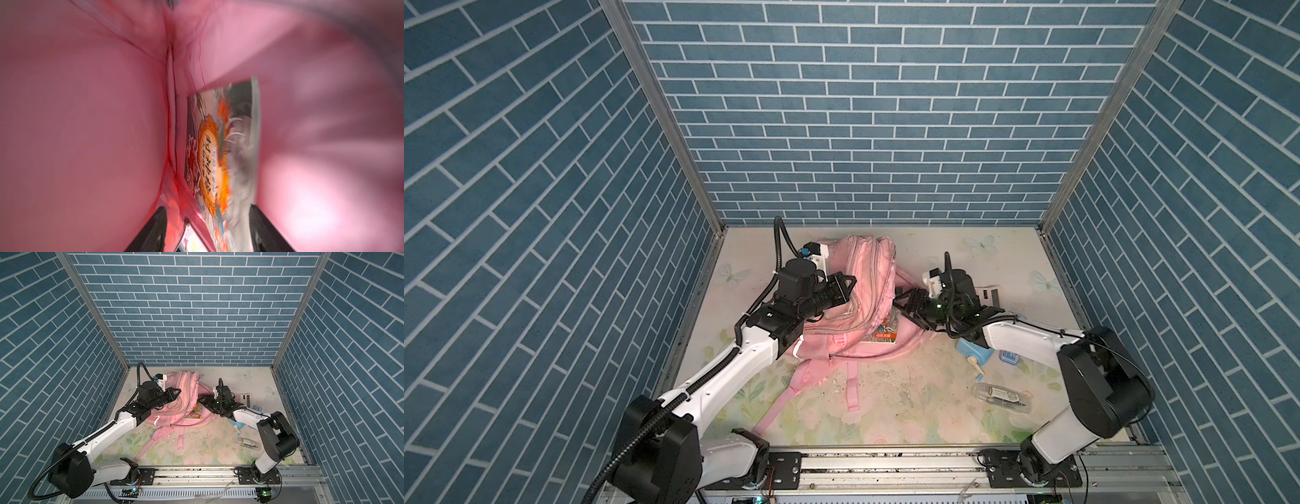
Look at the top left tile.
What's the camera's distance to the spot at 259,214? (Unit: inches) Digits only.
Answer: 3.2
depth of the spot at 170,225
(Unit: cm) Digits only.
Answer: 25.2
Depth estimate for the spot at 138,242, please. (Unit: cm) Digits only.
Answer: 6.5
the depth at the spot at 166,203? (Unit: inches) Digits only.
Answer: 10.5
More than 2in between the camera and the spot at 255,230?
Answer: yes
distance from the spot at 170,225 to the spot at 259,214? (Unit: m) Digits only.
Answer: 0.225
